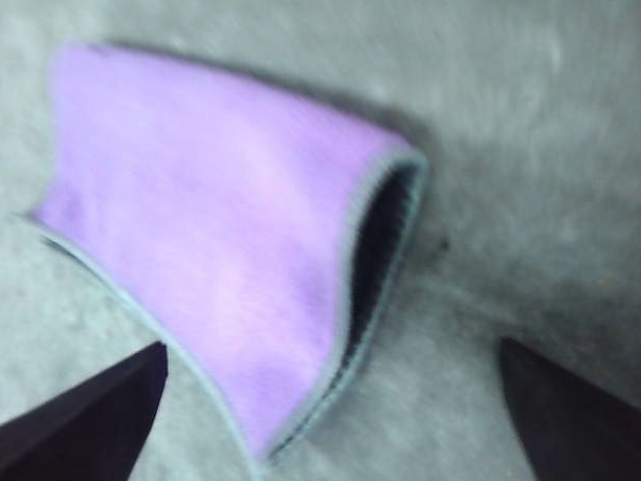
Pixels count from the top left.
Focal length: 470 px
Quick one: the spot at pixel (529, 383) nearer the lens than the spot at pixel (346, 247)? yes
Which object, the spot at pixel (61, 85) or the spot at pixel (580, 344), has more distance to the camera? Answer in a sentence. In this photo, of the spot at pixel (61, 85) and the spot at pixel (580, 344), the more distant one is the spot at pixel (61, 85).
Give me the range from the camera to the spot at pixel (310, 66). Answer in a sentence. The photo places the spot at pixel (310, 66) at a depth of 17.4 cm.
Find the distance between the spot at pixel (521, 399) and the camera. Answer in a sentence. The scene depth at the spot at pixel (521, 399) is 9.9 cm.
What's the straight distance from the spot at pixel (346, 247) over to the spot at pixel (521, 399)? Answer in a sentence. The real-world distance between the spot at pixel (346, 247) and the spot at pixel (521, 399) is approximately 6.0 cm.
